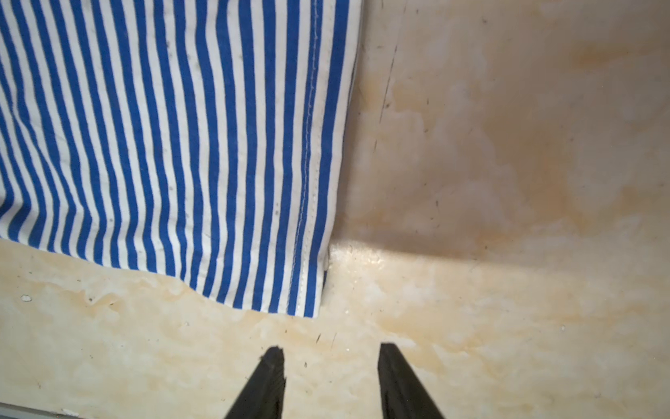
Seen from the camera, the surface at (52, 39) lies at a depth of 11.4 centimeters.
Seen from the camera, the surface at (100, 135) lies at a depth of 12.6 centimeters.
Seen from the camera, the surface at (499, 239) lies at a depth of 12.2 centimeters.
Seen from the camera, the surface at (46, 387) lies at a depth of 19.7 centimeters.
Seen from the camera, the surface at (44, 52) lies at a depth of 11.6 centimeters.
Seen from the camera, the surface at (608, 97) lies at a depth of 10.1 centimeters.
